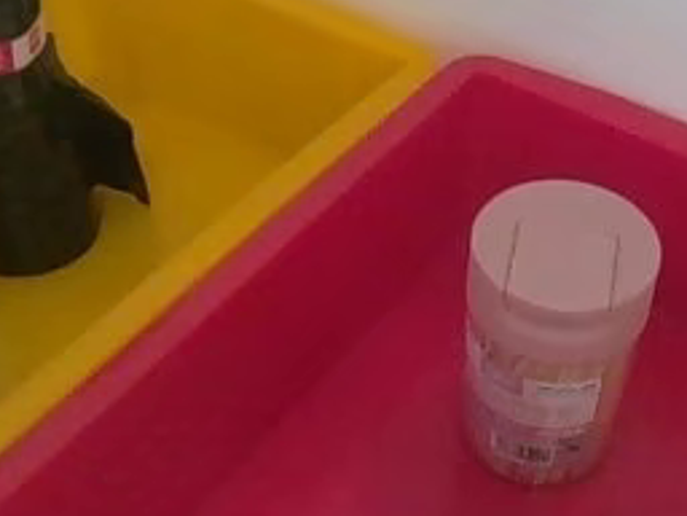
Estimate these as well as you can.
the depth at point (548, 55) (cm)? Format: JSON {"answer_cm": 35.6}
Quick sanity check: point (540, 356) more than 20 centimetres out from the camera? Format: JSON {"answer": true}
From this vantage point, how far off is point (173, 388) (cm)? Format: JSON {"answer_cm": 27.5}
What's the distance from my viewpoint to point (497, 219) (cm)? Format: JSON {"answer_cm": 28.1}
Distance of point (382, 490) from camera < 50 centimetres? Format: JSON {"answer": true}
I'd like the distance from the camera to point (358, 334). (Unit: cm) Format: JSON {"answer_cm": 35.4}
